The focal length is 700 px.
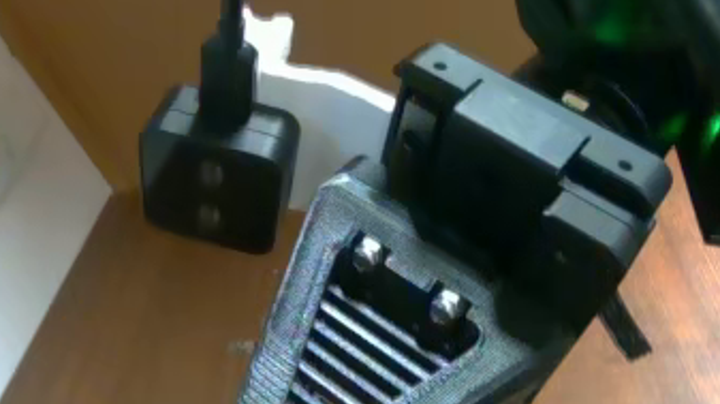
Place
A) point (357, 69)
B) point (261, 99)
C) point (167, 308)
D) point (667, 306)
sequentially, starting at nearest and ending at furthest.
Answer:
point (261, 99), point (667, 306), point (167, 308), point (357, 69)

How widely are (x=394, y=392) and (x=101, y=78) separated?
0.83 metres

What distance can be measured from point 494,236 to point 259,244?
77mm

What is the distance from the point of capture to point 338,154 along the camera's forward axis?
0.21 metres

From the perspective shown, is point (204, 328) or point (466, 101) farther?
point (204, 328)

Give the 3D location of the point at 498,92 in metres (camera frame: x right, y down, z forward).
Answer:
(0.031, -0.024, 0.159)

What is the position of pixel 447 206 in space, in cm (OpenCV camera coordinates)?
(2.0, 0.1, 16.4)

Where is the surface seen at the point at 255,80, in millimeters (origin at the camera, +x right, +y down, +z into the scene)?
(-29, -34, 195)

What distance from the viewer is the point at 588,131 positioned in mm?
153

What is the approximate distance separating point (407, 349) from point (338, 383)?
1.7cm

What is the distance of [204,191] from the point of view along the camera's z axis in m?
0.20

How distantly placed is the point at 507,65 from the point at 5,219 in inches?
23.91

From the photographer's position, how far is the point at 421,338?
0.15 m

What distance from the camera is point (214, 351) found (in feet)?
2.13

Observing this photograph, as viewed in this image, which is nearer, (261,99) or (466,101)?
(466,101)

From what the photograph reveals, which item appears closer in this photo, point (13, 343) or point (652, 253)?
point (652, 253)

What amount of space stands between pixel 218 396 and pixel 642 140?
48.3 centimetres

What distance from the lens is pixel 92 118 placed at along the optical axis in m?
0.92

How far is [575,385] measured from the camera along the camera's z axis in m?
0.49

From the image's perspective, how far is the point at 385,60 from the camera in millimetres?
840

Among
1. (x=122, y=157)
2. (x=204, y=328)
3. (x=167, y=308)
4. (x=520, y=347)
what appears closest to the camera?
(x=520, y=347)

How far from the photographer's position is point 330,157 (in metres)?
0.21

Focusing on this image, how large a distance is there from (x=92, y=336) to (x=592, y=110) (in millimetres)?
662
